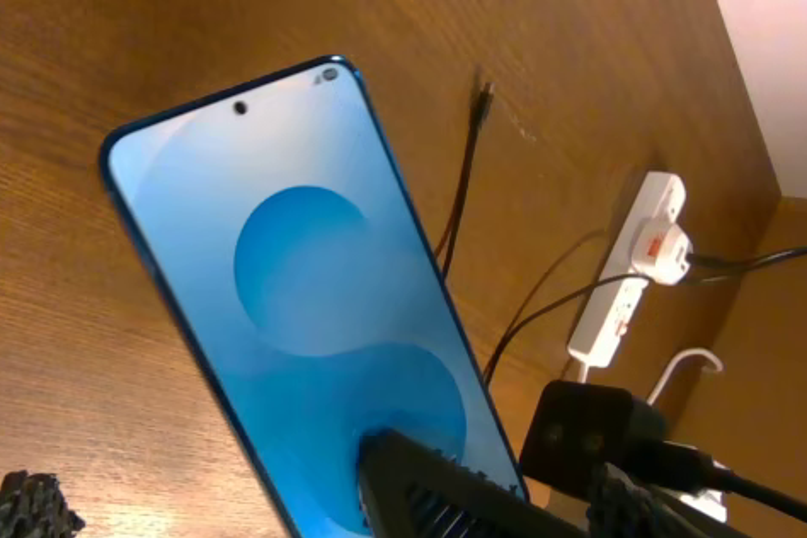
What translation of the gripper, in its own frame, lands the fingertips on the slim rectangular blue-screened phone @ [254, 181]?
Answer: 0.8 inches to the left, 1.6 inches up and 2.7 inches forward
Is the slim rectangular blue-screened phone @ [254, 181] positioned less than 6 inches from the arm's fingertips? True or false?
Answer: True
